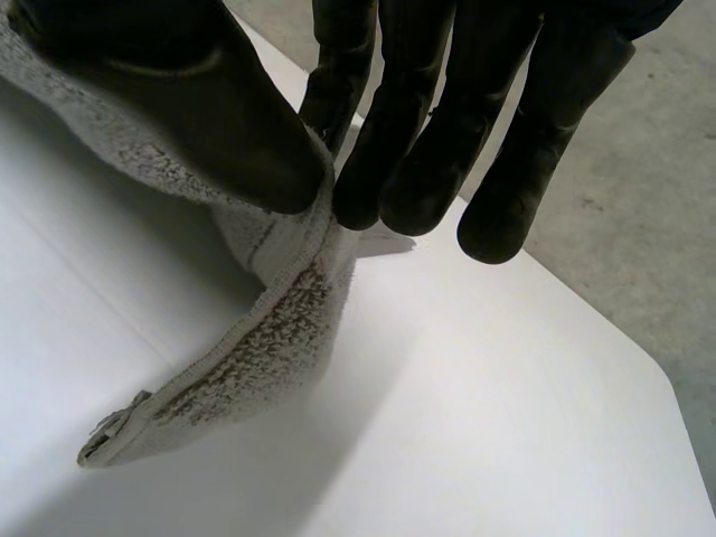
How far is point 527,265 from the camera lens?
613 mm

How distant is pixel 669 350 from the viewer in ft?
2.00

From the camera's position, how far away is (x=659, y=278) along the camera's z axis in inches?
23.18

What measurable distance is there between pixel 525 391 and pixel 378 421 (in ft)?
0.56

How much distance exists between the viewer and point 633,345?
24.14 inches

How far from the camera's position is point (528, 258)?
63.2 centimetres

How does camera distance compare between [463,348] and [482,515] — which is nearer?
[482,515]

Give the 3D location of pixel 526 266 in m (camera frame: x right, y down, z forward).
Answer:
(0.238, 0.003, 0.608)

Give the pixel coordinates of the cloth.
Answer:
(269, 336)

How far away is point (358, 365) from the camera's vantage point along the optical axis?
0.31 m

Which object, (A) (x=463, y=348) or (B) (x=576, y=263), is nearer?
(A) (x=463, y=348)

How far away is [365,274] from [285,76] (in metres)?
0.41

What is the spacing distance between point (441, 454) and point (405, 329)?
0.11 m

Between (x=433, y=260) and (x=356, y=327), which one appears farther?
(x=433, y=260)

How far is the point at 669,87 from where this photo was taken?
522 mm

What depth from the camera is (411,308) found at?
394 mm

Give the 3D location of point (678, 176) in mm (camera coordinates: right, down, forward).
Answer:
(405, -111, 545)

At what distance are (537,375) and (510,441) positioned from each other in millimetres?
105
